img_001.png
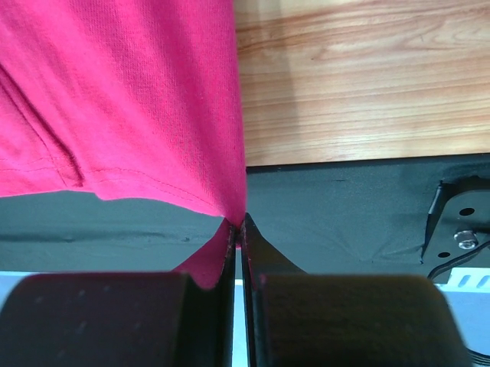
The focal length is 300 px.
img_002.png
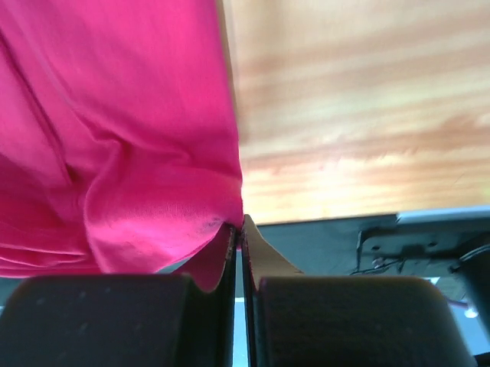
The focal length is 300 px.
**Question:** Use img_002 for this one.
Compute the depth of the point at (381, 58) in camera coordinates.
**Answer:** Maybe 13.4 cm.

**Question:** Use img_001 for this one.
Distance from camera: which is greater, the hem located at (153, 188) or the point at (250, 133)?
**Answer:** Probably the hem located at (153, 188).

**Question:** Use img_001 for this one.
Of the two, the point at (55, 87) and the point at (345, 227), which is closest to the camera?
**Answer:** Closer: the point at (55, 87)

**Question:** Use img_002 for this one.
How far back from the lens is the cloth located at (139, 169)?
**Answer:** The cloth located at (139, 169) sits about 17.0 cm away.

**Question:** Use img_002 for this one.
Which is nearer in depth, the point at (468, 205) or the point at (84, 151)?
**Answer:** The point at (84, 151).

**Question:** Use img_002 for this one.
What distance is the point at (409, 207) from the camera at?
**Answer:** The camera is 20.6 cm from the point at (409, 207).

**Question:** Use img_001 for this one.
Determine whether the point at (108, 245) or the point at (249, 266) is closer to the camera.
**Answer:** The point at (249, 266).

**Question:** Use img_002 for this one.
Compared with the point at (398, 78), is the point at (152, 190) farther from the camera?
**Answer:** Yes.

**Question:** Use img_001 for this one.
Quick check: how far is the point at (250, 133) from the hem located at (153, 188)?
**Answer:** My estimate is 7.0 cm.

